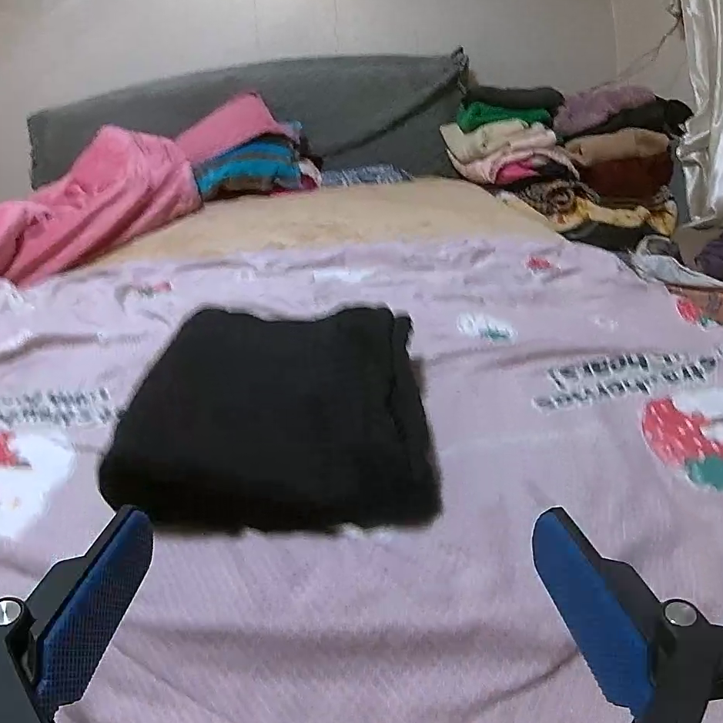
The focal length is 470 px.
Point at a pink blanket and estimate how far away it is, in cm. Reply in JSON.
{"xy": [130, 183], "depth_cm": 119.9}
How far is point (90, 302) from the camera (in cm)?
61.7
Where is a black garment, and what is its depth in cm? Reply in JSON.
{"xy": [259, 423], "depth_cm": 27.1}
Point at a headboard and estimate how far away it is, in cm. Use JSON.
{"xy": [366, 110], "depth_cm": 184.1}
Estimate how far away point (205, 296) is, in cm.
62.2
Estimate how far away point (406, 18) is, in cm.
178.6
